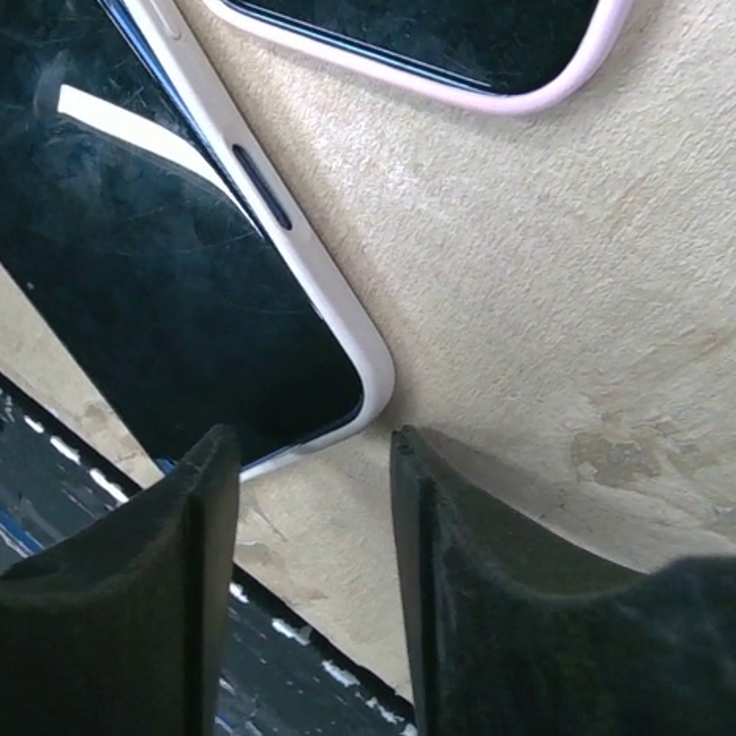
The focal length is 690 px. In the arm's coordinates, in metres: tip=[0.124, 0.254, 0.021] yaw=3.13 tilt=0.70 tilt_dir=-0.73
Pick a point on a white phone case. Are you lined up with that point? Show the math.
White phone case: at (352, 340)
Spot straight below the gripper: (319, 434)
Offset right in the picture: about 0.006 m
Offset up in the picture: about 0.023 m
Picture right, in the arm's axes = (cos(yaw), sin(yaw)) = (cos(3.13), sin(3.13)) = (-1.000, 0.012)
Picture up, in the arm's axes = (-sin(yaw), cos(yaw)) = (-0.012, -1.000)
Move = offset right * picture right + offset up * picture up = 0.006 * (-1.000, 0.012) + 0.023 * (-0.012, -1.000) = (-0.006, -0.023) m
Goal = tip + move = (0.124, 0.254) + (-0.006, -0.023) = (0.118, 0.231) m
Length of the move = sqrt((-0.006)^2 + (-0.023)^2) = 0.024 m
Lined up (within 0.02 m)? 0.024 >= 0.02, so no
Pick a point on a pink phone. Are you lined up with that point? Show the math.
Pink phone: at (493, 45)
Spot straight below the gripper: (319, 434)
Offset right in the picture: about 0.031 m
Offset up in the picture: about 0.078 m
Picture right, in the arm's axes = (cos(yaw), sin(yaw)) = (cos(3.13), sin(3.13)) = (-1.000, 0.012)
Picture up, in the arm's axes = (-sin(yaw), cos(yaw)) = (-0.012, -1.000)
Move = offset right * picture right + offset up * picture up = 0.031 * (-1.000, 0.012) + 0.078 * (-0.012, -1.000) = (-0.032, -0.078) m
Goal = tip + move = (0.124, 0.254) + (-0.032, -0.078) = (0.092, 0.176) m
Length of the move = sqrt((-0.032)^2 + (-0.078)^2) = 0.084 m
Lined up (within 0.02 m)? 0.084 >= 0.02, so no
